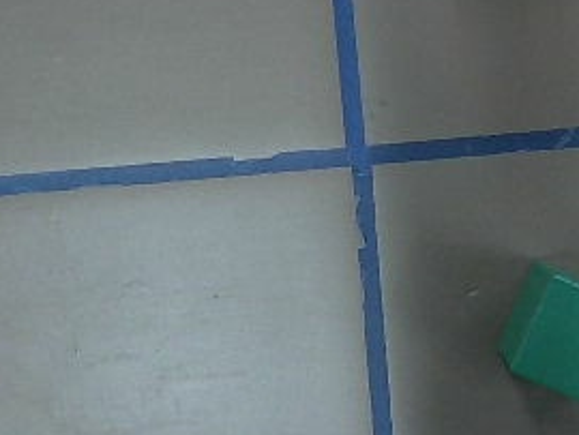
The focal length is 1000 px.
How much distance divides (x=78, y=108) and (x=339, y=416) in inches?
7.86

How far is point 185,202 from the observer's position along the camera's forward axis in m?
0.497

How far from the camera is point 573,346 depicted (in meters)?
0.445

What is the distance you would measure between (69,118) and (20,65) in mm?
35

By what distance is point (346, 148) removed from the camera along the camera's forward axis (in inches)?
19.18

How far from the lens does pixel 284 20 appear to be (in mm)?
479

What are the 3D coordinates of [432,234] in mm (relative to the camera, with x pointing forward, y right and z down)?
(490, 70, 8)

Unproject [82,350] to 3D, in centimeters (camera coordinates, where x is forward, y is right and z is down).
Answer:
(51.3, -10.2, 6.5)

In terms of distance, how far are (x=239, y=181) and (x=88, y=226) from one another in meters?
0.077

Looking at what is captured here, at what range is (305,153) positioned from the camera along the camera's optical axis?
48.9 centimetres

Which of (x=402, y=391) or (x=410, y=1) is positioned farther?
(x=402, y=391)

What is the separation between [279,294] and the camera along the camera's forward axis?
0.501 meters

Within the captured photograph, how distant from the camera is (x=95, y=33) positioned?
0.488 m

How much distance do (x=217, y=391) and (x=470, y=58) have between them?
20.6 cm

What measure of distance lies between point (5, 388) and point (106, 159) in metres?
0.127

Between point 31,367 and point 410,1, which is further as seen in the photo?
point 31,367

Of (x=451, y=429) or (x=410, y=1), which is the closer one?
(x=410, y=1)

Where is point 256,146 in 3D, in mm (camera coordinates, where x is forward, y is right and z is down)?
(491, -16, -35)

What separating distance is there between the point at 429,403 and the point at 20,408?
0.672ft

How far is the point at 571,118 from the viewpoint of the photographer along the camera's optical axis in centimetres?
47.5

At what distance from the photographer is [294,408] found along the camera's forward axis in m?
0.510
